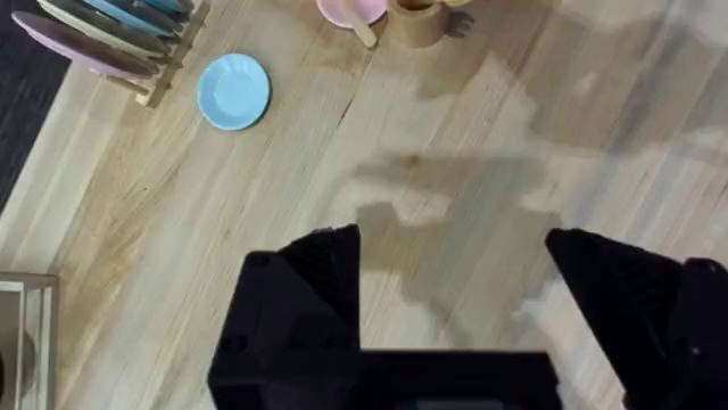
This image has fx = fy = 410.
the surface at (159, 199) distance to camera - 447 millimetres
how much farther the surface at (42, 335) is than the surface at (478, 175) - 61 millimetres
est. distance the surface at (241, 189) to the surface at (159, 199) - 94 millimetres
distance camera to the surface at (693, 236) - 362 millimetres
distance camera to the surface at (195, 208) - 440 millimetres
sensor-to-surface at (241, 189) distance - 432 millimetres
